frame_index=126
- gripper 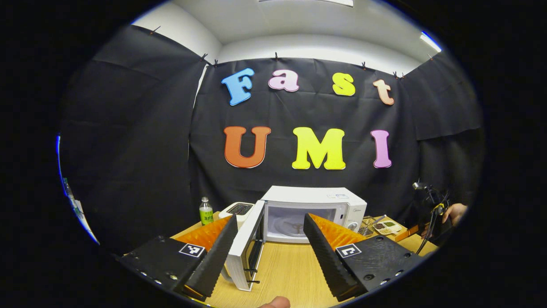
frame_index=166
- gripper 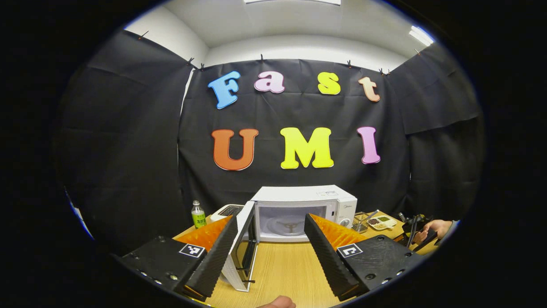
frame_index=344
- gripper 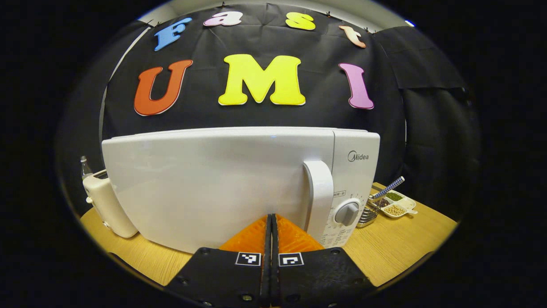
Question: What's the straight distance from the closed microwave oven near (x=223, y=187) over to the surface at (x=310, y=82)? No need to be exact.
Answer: 23 in

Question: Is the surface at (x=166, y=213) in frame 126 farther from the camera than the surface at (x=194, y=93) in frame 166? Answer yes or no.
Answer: no

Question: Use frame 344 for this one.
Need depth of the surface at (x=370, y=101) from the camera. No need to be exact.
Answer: 22 in

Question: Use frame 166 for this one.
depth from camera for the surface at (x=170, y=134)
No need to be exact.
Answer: 30 in

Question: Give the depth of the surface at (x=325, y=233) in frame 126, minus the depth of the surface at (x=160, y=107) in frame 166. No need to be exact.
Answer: -22 in

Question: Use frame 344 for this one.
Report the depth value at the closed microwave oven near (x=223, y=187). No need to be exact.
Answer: 5 in

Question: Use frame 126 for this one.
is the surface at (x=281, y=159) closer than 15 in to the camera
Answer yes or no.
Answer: no

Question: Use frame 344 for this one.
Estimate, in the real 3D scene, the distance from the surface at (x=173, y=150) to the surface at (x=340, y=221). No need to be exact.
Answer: 8 in

